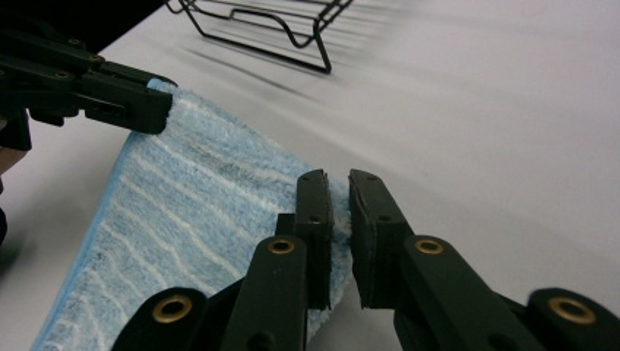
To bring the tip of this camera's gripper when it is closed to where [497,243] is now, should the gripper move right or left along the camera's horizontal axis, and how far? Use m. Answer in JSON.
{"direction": "right", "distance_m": 0.073}

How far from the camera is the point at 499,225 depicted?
0.142 meters

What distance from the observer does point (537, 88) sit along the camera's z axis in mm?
176

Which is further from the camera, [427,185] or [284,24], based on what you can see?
[284,24]

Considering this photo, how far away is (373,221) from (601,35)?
8.17 inches

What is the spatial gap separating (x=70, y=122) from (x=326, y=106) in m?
0.299

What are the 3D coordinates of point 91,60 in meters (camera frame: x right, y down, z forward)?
(-0.117, -0.062, 0.169)

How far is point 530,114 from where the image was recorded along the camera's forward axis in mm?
168

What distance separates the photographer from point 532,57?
0.190 metres

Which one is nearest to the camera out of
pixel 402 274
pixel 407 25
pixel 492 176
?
pixel 402 274

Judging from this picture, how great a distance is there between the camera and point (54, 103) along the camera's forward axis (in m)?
0.145

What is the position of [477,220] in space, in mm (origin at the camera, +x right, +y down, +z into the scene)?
(78, 21, 146)

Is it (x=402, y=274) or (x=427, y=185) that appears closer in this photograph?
(x=402, y=274)

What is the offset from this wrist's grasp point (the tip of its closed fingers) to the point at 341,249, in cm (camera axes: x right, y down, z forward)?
(0.1, 1.6, -1.7)

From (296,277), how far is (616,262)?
5.29 inches

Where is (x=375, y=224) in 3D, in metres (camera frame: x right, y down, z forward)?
(0.016, 0.012, 0.076)

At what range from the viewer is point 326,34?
0.277 m

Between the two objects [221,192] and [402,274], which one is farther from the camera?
[221,192]

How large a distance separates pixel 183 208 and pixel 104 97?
2.67 inches

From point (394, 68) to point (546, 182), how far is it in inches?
4.80

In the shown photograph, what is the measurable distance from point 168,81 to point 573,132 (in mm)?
210

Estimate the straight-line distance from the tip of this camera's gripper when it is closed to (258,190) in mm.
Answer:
34

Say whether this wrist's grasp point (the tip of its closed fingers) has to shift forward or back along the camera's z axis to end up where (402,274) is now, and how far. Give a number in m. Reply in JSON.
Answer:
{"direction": "back", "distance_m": 0.044}

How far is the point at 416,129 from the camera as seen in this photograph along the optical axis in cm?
18.8

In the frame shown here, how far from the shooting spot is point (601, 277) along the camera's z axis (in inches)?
4.69

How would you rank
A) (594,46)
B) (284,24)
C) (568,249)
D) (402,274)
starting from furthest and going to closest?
(284,24)
(594,46)
(568,249)
(402,274)

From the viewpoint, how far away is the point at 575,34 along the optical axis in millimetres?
189
